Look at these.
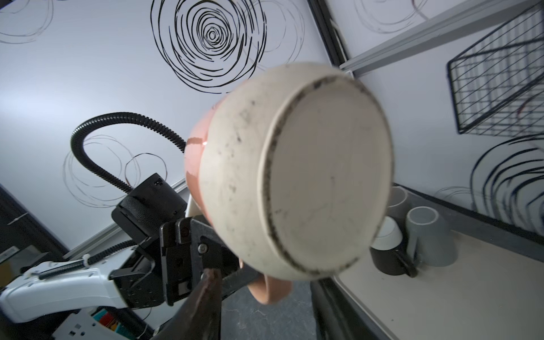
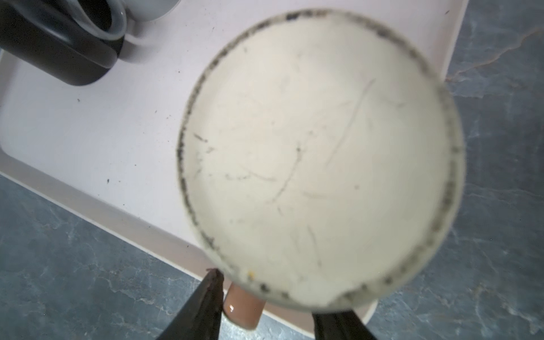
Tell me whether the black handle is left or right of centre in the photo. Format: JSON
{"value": "left"}
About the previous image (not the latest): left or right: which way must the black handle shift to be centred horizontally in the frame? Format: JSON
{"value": "left"}
